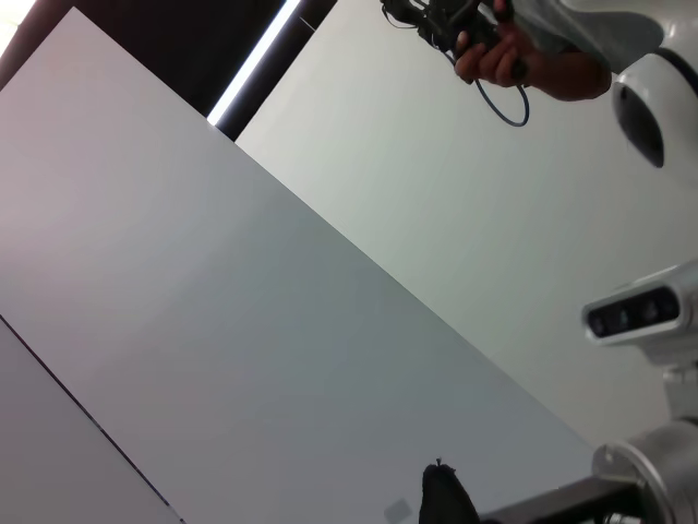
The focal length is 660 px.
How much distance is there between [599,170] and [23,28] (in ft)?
7.077

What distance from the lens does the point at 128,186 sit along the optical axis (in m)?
0.956

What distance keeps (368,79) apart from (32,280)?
4.137 feet

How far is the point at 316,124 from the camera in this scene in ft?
6.475

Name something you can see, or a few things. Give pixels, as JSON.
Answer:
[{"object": "cable", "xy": [527, 107]}]

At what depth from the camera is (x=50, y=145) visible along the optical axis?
1.010 meters

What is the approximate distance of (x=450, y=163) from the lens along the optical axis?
1.820 meters

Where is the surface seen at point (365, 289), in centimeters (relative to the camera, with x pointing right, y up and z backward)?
(3.0, -3.1, -83.1)

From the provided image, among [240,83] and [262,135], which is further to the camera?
[240,83]

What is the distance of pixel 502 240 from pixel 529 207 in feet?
0.360

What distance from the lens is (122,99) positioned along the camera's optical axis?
998mm

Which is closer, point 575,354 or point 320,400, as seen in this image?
point 320,400

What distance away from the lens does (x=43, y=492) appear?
73.0 cm

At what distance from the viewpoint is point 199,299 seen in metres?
0.885

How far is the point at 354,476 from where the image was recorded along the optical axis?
78.2 centimetres

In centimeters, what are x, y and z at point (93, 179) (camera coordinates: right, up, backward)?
(-36.2, 12.5, -97.5)

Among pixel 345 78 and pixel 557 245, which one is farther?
pixel 345 78

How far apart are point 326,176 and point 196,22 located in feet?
3.768
